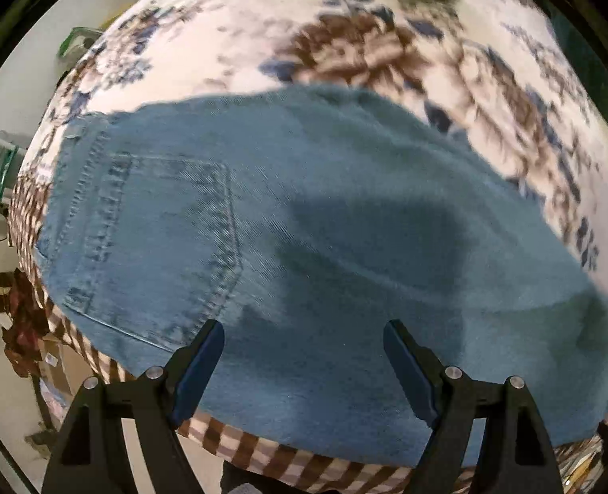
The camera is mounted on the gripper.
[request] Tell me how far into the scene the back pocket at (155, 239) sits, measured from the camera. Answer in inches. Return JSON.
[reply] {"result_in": 5.7}
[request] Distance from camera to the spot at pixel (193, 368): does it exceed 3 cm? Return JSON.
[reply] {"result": true}
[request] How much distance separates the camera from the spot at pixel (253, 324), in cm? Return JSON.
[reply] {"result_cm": 13.4}
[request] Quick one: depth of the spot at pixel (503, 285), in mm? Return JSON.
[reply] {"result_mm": 121}
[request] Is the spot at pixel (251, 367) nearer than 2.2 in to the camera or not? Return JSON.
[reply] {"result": false}
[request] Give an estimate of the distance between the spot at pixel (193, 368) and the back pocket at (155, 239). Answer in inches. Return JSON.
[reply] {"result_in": 4.2}
